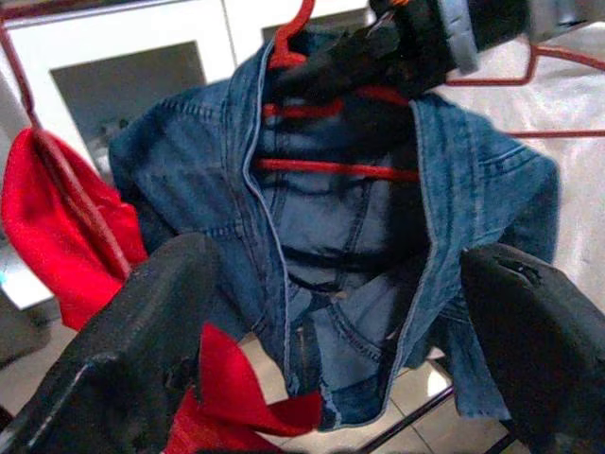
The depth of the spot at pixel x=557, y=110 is 17.2 inches.
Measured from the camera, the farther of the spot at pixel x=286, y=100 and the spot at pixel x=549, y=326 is the spot at pixel x=286, y=100.
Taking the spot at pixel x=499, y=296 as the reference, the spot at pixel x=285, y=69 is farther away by 6.5 inches.
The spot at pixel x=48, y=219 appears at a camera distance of 8.7 inches.
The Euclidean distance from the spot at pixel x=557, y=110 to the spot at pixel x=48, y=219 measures 20.0 inches.
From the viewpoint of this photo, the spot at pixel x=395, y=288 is 11.4 inches away.
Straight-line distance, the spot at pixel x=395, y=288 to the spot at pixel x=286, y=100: 6.3 inches.
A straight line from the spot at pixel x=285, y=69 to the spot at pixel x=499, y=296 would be 8.3 inches long.
